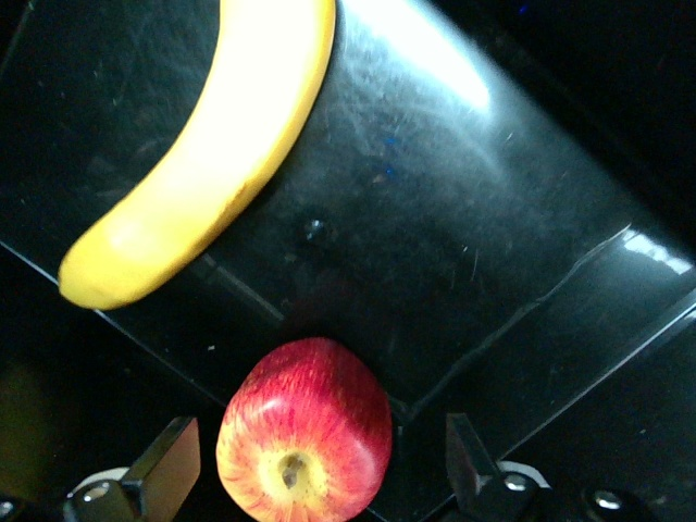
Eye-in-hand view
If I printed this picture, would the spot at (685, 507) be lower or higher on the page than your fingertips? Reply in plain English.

In the picture, the spot at (685, 507) appears lower than the fingertips.

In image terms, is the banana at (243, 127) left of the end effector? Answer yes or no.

Yes.

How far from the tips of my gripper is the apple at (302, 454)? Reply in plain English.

Measured at the fingertips, my distance to the apple at (302, 454) is 1.4cm.

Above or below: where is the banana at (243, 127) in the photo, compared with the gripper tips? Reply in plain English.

In the photo, the banana at (243, 127) is above the gripper tips.

